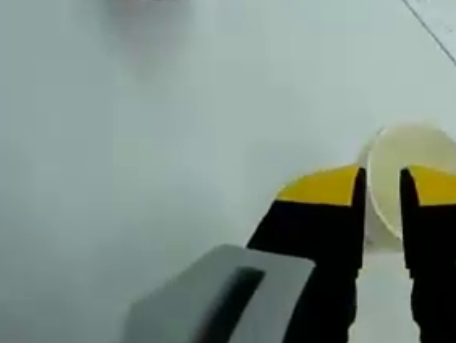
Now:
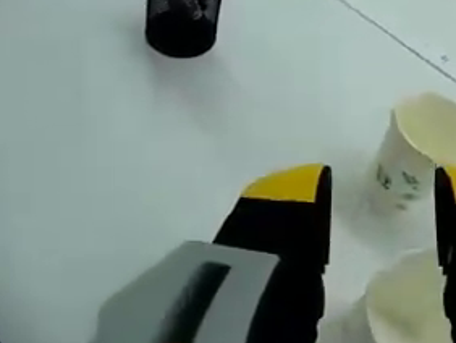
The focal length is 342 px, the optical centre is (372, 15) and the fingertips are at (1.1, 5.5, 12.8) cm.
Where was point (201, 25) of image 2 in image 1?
out of view
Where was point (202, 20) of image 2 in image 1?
out of view
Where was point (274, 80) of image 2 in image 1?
[252, 42]
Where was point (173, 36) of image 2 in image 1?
out of view
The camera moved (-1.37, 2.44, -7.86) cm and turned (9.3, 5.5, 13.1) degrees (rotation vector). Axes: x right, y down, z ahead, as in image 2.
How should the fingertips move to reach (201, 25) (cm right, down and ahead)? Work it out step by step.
Match in image 1: out of view, so can't triangulate
Depth by eye ≈ 30.4 cm
Right of the camera ≈ -16.7 cm
Down from the camera ≈ 0.9 cm
Offset = (right, down, depth) - fingertips = (-16.7, 0.9, 30.4) - (1.1, 5.5, 12.8) = (-17.8, -4.6, 17.6) cm
Between the fingers? no
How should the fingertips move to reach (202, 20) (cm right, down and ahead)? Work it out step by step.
Match in image 1: out of view, so can't triangulate
Depth by eye ≈ 30.3 cm
Right of the camera ≈ -16.4 cm
Down from the camera ≈ 0.4 cm
Offset = (right, down, depth) - fingertips = (-16.4, 0.4, 30.3) - (1.1, 5.5, 12.8) = (-17.5, -5.1, 17.5) cm
Between the fingers? no
